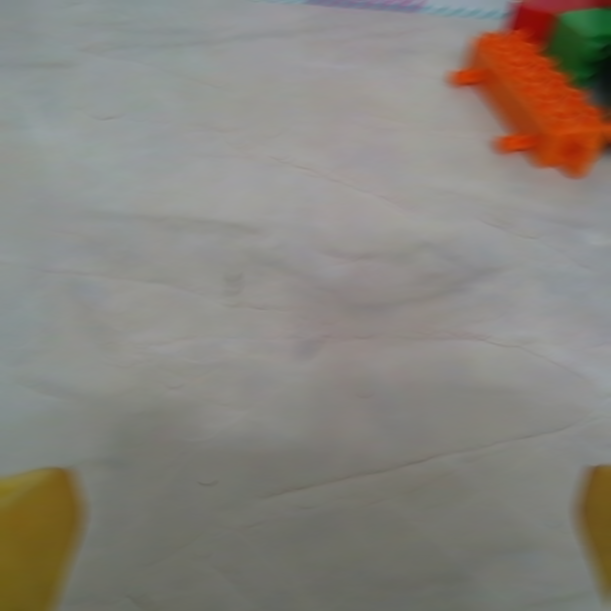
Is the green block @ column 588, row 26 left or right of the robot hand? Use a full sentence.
Relative to my fingers, the green block @ column 588, row 26 is on my right.
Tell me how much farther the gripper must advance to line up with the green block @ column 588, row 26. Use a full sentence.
The forward offset of the green block @ column 588, row 26 from the gripper's fingertips along the approach axis is 24.0 cm.
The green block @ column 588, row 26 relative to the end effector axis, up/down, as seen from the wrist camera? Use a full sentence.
The vertical component of the green block @ column 588, row 26's offset from the gripper axis, in the wrist image, is 9.2 cm up.
